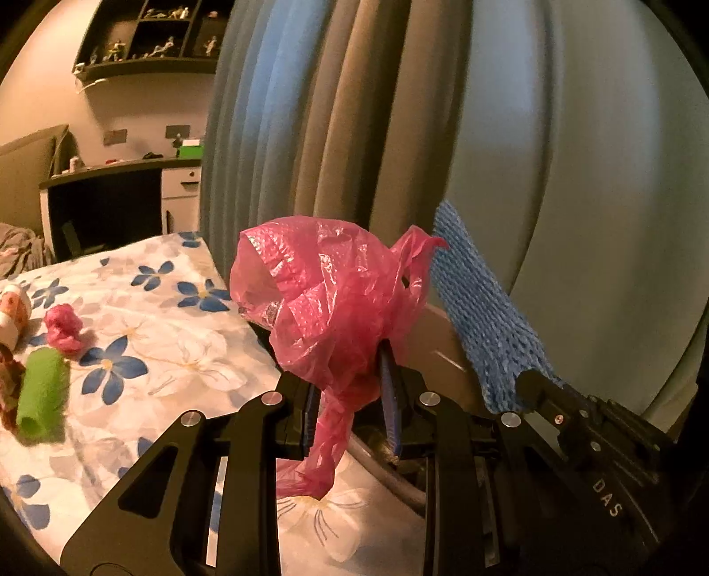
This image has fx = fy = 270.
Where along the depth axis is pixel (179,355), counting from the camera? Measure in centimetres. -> I'd say 25.6 centimetres.
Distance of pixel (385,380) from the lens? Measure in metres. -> About 0.098 metres from the camera.
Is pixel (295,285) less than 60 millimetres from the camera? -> nope
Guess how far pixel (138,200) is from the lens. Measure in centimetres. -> I'd say 102.9 centimetres.
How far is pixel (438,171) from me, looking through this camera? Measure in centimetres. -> 33.4 centimetres or so.
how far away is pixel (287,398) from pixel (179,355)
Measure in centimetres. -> About 25.2 centimetres apart.
